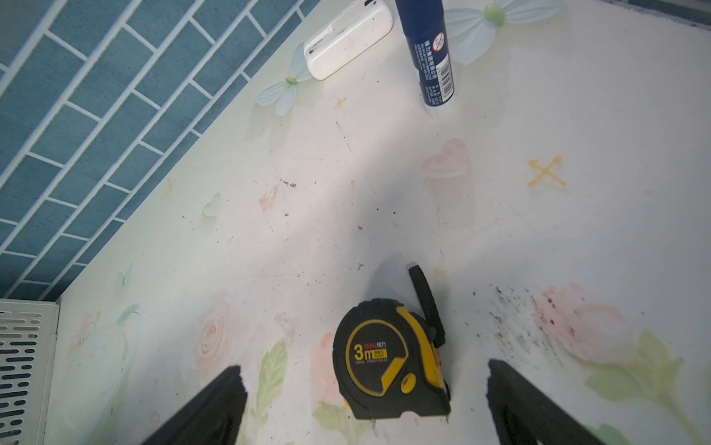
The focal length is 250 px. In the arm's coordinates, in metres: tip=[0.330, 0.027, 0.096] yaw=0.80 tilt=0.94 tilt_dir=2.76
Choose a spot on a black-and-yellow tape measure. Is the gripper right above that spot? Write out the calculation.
Black-and-yellow tape measure: at (384, 358)
Spot straight below the gripper: (405, 362)
Gap right in the picture: about -0.012 m
Gap up in the picture: about 0.002 m
Picture right, in the arm's axes = (cos(yaw), sin(yaw)) = (cos(0.80), sin(0.80)) = (0.697, 0.717)
Picture up, in the arm's axes = (-sin(yaw), cos(yaw)) = (-0.717, 0.697)
Move = gap right * picture right + gap up * picture up = -0.012 * (0.697, 0.717) + 0.002 * (-0.717, 0.697) = (-0.010, -0.007) m
New position = tip + move = (0.330, 0.027) + (-0.010, -0.007) = (0.320, 0.020) m
Length of the move = sqrt((-0.010)^2 + (-0.007)^2) = 0.012 m
Lined up (within 0.02 m)? 0.012 < 0.02, so yes
